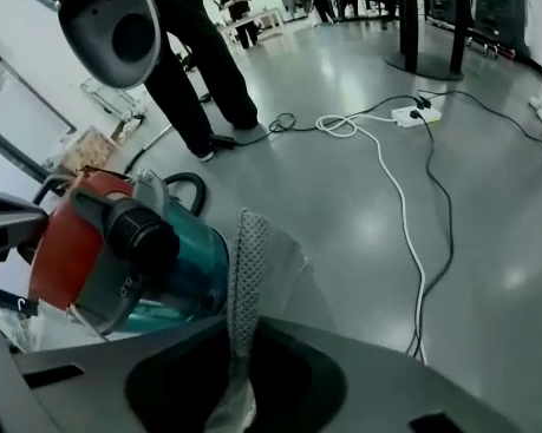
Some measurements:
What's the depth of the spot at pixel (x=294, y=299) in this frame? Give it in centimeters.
Approx. 43.8 centimeters.

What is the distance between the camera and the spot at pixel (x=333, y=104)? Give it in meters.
Approx. 0.796 meters.

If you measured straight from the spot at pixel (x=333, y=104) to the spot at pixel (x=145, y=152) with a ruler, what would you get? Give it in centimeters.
Approx. 143.6 centimeters.

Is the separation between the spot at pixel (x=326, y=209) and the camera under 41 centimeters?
No.

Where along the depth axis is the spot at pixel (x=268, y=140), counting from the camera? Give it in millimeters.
Approx. 777 millimeters.

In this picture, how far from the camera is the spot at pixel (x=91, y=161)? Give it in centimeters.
Approx. 167.2 centimeters.

